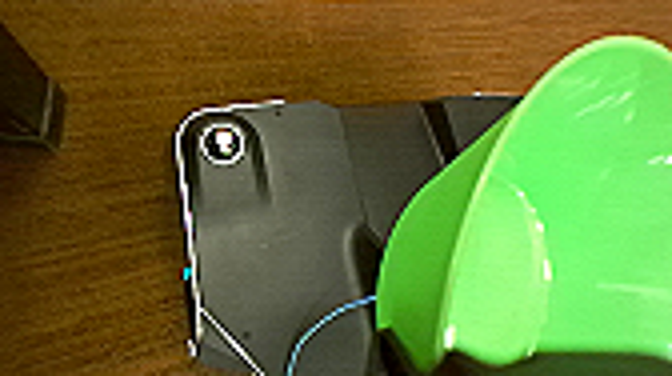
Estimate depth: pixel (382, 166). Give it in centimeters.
57.3

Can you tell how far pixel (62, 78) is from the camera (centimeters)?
66.4

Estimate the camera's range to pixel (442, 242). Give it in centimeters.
11.3

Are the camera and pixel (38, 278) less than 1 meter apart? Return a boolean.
True

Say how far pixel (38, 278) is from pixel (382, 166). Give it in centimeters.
54.3

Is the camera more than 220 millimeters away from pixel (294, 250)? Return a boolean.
True

